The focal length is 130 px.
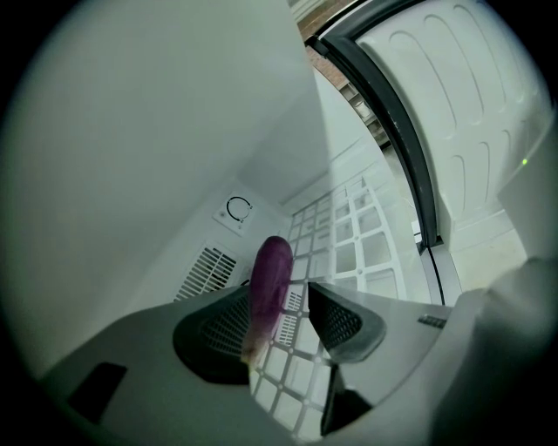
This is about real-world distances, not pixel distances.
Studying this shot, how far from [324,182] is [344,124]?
0.086m

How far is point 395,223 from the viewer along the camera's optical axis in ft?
0.679

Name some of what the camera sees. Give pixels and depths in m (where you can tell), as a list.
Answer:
- round dial (237, 206): 0.195 m
- glossy purple elongated eggplant (272, 273)
- slatted vent (209, 266): 0.138 m
- white smooth-walled fridge (173, 131)

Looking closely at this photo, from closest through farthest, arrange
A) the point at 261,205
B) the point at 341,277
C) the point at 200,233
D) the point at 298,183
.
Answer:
the point at 341,277 < the point at 200,233 < the point at 298,183 < the point at 261,205

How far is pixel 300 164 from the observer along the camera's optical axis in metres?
0.180

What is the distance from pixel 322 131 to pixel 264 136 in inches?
2.93

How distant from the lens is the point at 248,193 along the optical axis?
21.8cm

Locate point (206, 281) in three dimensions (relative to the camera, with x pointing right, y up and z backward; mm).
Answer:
(-83, -69, -129)

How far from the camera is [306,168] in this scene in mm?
182

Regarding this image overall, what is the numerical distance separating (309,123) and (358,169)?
0.299 ft

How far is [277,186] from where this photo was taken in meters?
0.215

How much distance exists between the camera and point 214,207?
0.166 m

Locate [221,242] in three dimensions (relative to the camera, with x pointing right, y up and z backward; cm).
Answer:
(-7.4, -2.8, -15.9)

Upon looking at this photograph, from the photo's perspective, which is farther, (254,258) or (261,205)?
(261,205)

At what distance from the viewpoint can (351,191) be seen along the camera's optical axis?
0.610 feet

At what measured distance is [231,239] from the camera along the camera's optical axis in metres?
0.170

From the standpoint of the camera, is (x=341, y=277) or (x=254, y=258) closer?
(x=341, y=277)

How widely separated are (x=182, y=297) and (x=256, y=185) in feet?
0.614
